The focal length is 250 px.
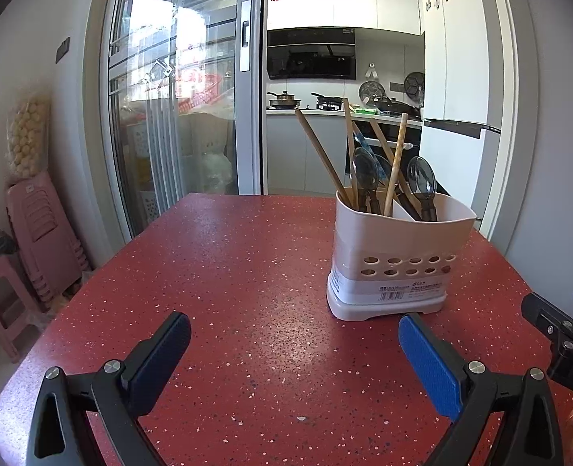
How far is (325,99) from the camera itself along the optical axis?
192.8 cm

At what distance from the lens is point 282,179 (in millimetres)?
2148

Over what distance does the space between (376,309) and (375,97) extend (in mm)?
2327

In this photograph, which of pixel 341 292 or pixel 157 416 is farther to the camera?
pixel 341 292

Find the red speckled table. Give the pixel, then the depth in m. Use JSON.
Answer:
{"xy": [251, 272], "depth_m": 0.342}

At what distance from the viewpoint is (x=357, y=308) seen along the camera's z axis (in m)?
0.251

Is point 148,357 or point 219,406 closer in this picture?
point 148,357

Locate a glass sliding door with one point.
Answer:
[179, 127]

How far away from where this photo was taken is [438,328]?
0.775ft

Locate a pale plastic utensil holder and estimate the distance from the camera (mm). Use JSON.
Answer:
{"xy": [400, 256], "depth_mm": 219}

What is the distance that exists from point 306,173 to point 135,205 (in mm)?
1444

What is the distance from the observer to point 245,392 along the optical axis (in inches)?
7.25

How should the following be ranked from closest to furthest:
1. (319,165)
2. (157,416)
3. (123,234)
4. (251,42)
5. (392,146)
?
(157,416), (251,42), (123,234), (392,146), (319,165)

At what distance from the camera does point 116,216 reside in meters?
0.924

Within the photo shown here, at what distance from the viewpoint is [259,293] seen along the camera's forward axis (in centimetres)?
30.4

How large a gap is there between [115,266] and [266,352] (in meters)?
0.307

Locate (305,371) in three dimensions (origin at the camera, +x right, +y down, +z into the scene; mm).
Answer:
(17, 128, 205)

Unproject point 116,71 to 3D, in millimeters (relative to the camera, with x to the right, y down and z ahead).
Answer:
(-643, -612, 615)

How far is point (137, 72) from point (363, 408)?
1.009m

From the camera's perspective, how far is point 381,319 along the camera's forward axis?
0.259m
